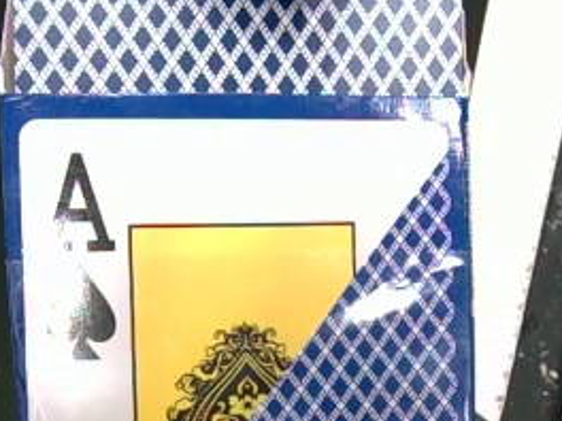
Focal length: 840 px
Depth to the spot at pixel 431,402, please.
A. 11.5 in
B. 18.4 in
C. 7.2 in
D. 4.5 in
D
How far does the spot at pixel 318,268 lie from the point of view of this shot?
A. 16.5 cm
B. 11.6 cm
B
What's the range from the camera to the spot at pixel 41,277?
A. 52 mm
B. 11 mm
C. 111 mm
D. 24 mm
C
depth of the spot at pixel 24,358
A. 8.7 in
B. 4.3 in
B
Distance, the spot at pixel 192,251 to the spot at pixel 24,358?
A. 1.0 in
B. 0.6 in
A
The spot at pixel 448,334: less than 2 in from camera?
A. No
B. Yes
A
